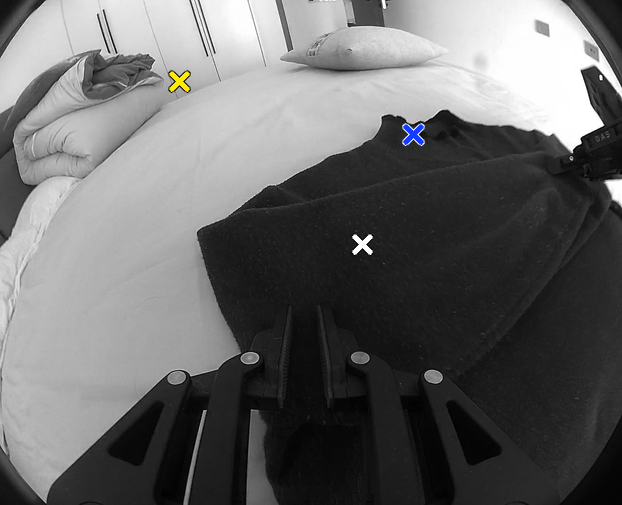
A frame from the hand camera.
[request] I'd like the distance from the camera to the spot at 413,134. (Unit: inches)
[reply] 9.5 inches.
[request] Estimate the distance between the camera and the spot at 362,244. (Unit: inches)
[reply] 5.7 inches.
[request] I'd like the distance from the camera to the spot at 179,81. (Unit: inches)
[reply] 62.2 inches.
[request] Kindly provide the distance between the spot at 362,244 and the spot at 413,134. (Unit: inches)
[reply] 7.5 inches.
